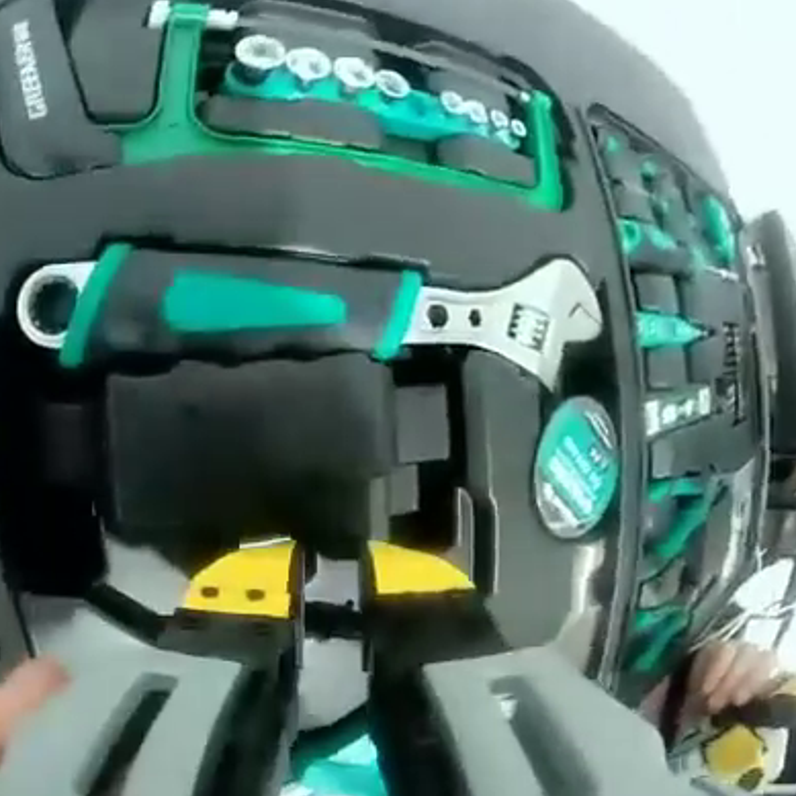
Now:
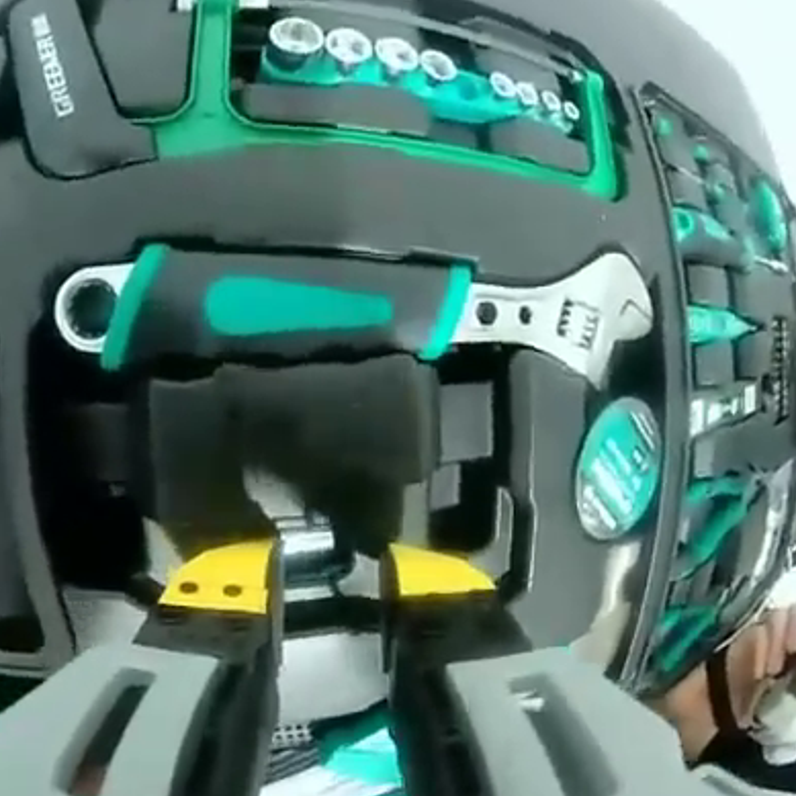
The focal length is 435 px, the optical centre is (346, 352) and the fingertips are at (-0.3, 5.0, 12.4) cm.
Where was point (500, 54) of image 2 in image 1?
[451, 75]
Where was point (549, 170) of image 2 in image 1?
[496, 183]
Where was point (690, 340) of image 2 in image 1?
[641, 344]
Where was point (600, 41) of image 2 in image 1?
[549, 66]
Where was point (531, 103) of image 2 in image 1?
[479, 120]
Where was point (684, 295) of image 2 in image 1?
[632, 301]
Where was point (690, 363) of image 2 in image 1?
[642, 365]
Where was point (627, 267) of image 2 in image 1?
[574, 273]
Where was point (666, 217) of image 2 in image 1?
[612, 228]
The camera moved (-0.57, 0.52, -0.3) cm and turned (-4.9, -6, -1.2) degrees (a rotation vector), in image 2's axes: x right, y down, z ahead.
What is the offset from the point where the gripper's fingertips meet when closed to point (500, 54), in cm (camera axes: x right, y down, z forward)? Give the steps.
Match in image 1: (451, 75)
Lens distortion: too large to triangulate
Depth by eye ≈ 13.1 cm
Right of the camera ≈ 6.0 cm
Down from the camera ≈ -11.5 cm
From the fingertips = (right, down, depth) - fingertips = (6.0, -11.5, 13.1) - (-0.3, 5.0, 12.4) = (6.3, -16.5, 0.7) cm
Between the fingers? no
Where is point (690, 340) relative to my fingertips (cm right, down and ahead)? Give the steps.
Match in image 1: (641, 344)
Lens distortion: too large to triangulate
Depth by eye ≈ 15.3 cm
Right of the camera ≈ 15.8 cm
Down from the camera ≈ -0.5 cm
From the fingertips = (right, down, depth) - fingertips = (15.8, -0.5, 15.3) - (-0.3, 5.0, 12.4) = (16.1, -5.5, 2.9) cm
Between the fingers? no
